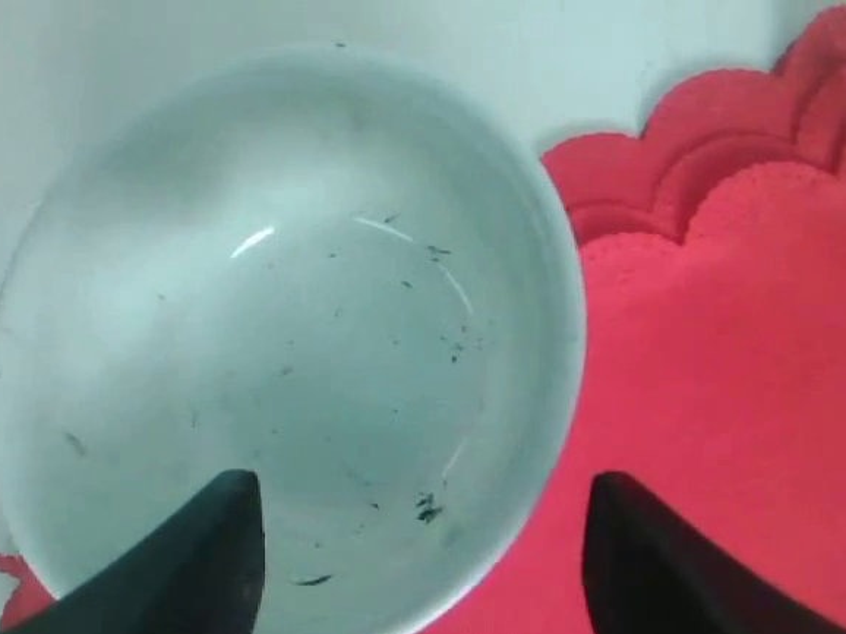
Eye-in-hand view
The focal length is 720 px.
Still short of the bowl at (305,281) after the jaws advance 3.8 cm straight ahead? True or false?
True.
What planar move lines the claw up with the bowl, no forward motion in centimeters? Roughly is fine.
3 cm left, 2 cm up.
